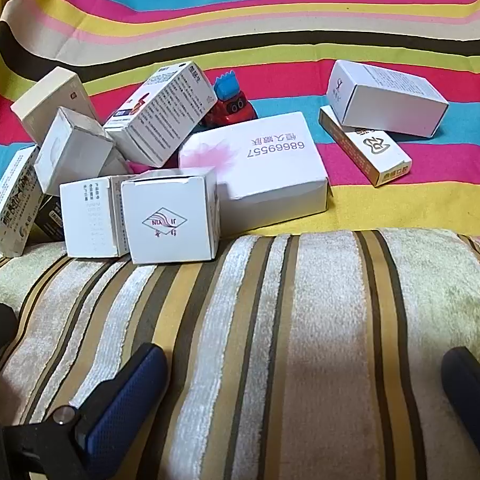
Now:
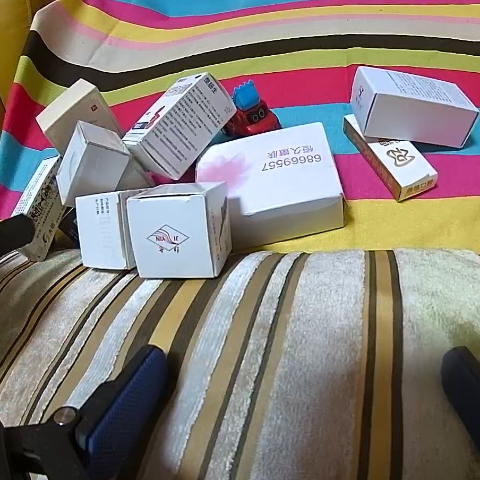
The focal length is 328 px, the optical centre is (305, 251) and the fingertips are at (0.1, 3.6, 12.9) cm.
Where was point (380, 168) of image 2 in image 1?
[358, 155]
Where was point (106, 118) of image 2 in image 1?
[85, 107]
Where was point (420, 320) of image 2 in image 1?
[416, 284]
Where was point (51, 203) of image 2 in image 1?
[27, 195]
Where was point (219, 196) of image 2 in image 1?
[211, 180]
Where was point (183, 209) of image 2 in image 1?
[182, 191]
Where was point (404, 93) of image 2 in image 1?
[381, 85]
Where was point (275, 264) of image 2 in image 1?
[269, 244]
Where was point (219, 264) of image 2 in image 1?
[215, 247]
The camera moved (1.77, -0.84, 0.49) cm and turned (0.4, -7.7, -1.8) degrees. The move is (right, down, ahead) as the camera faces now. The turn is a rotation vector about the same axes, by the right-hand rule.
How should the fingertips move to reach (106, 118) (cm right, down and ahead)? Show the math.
Match in image 1: (85, 107)
Lens distortion: too large to triangulate
Estimated depth ≈ 19.5 cm
Right of the camera ≈ -14.7 cm
Down from the camera ≈ -9.9 cm
From the fingertips = (right, down, depth) - fingertips = (-14.7, -9.9, 19.5) - (0.1, 3.6, 12.9) = (-14.8, -13.5, 6.6) cm
Between the fingers? no
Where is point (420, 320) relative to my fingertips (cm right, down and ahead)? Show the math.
Match in image 1: (416, 284)
Lens distortion: small
Corrected for the turn = (416, 284) rotated by (-0.4, 7.7, 1.8) degrees = (467, 293)
Shift in x = 467 - 420 = 47 px
Pixels from centre = 467 - 305 = 162 px
Depth = (focal length * move right - pixels from centre * move ahead) / shift = (328 * 1.77 - 162 * 0.49) / 47 = (580.56 - 79.38) / 47 = 501.18 / 47 = 10.7 cm
Right of the camera ≈ 4.0 cm
Down from the camera ≈ 2.4 cm
From the fingertips = (right, down, depth) - fingertips = (4.0, 2.4, 10.7) - (0.1, 3.6, 12.9) = (3.9, -1.2, -2.2) cm
Between the fingers? maybe
